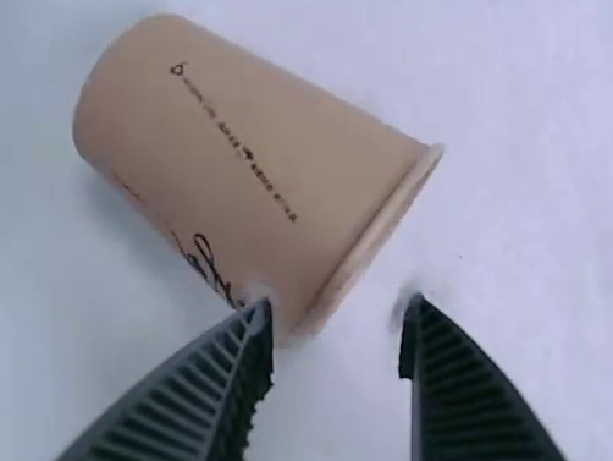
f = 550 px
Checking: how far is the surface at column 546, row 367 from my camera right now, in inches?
7.3 in
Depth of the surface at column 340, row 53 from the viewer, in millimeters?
166 mm
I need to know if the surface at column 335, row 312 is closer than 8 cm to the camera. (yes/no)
no
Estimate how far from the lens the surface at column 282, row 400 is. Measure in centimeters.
20.3 cm
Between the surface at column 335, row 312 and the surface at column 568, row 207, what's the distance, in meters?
0.081 m
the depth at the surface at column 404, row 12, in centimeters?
16.1 cm
